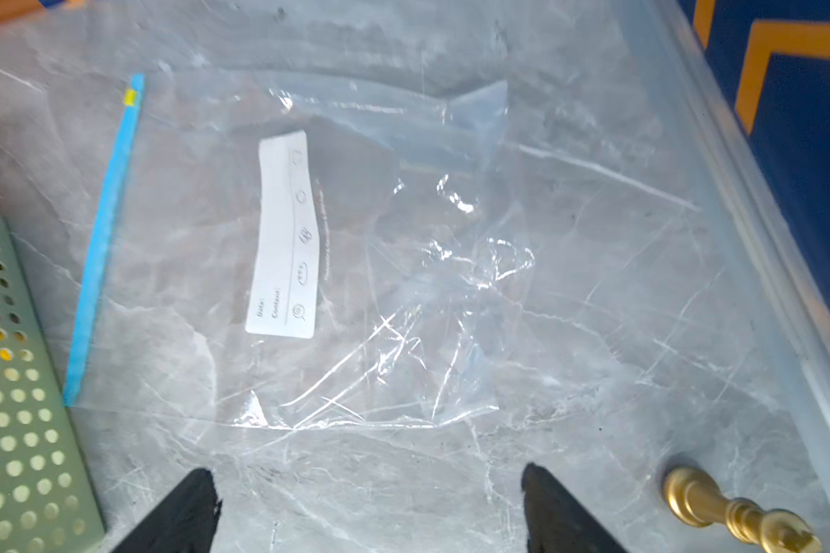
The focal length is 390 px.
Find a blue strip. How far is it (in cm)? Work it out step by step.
Position in the image: (121, 152)
Endpoints: (66, 405), (136, 75)
Size in the image = sqrt((136 - 66)^2 + (405 - 75)^2) = 337 px
Physical size: about 26.4 cm
Distance from the camera = focal length * physical size / size in the image = 390 * 26.4 / 337 = 30.6 cm
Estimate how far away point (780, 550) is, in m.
0.175
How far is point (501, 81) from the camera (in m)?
0.317
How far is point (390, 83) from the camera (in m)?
0.328
